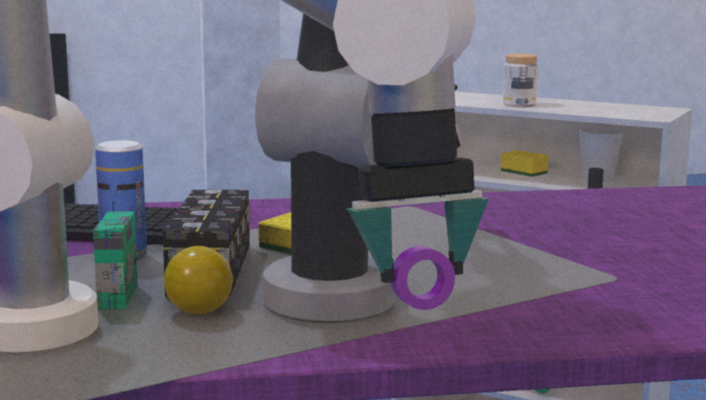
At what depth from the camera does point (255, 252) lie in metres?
1.245

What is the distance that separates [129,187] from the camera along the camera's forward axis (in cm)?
118.0

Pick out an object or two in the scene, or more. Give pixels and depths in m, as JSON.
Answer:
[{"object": "ball", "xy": [198, 280], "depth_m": 0.994}, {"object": "box", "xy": [115, 260], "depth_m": 1.031}]

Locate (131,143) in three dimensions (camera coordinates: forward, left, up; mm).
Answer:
(1192, 253, 64)

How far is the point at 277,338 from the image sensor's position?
0.966 m

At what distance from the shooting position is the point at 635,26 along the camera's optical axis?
5029mm

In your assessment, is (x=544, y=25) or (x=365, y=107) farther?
(x=544, y=25)

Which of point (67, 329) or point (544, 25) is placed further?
point (544, 25)

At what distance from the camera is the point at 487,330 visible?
99.2 cm

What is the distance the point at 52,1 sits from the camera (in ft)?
13.995

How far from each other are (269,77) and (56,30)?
3532 millimetres

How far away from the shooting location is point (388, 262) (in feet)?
2.732

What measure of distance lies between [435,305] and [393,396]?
0.112 m

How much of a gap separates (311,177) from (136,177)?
275mm

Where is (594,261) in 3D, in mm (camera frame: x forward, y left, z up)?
(1218, -281, -71)

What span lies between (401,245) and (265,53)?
2.130 metres

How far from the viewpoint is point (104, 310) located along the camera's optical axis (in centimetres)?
103.9

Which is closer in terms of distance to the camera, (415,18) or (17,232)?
(415,18)
